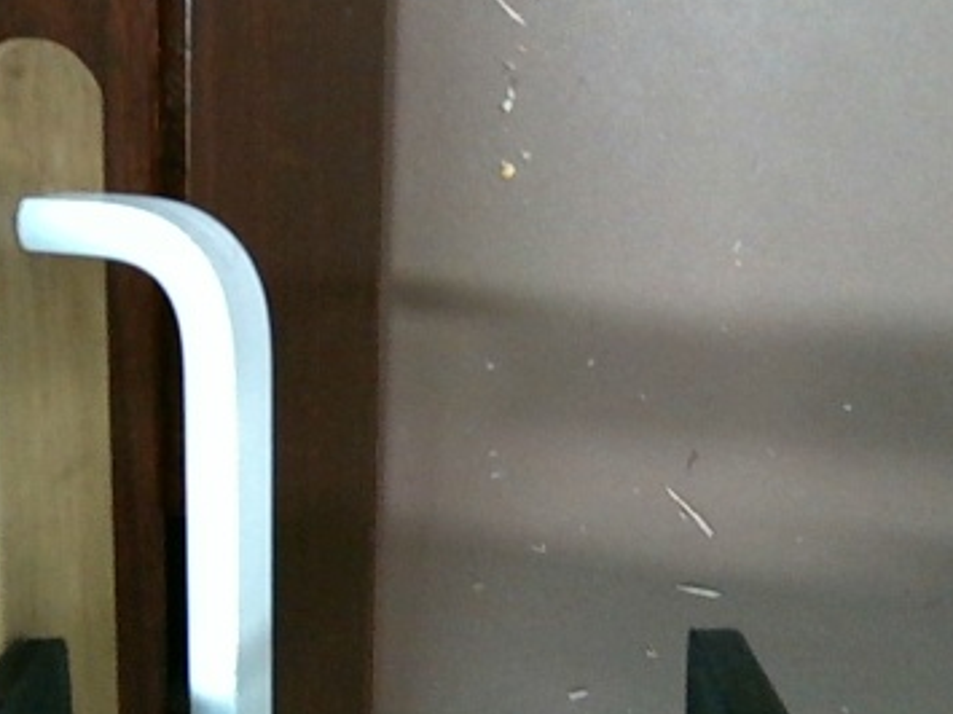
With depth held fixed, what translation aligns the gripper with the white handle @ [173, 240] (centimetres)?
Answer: 2.5 centimeters left, 6.9 centimeters up.
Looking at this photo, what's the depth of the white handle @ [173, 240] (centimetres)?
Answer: 13.7 centimeters.
